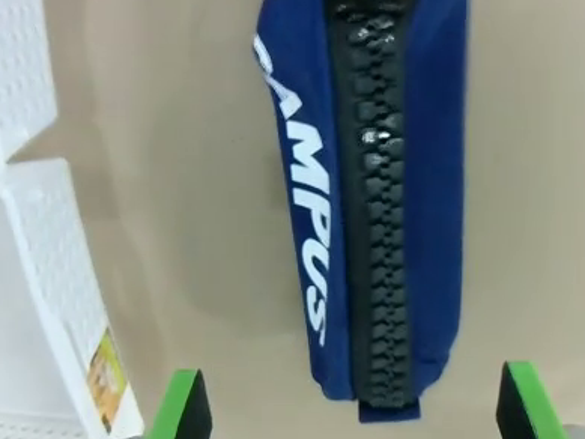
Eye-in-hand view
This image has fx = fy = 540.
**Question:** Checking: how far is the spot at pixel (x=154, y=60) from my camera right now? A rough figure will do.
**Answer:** roughly 254 mm

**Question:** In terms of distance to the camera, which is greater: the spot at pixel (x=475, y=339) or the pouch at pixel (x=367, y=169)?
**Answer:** the spot at pixel (x=475, y=339)

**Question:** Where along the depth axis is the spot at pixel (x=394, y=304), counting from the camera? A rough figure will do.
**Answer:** roughly 185 mm

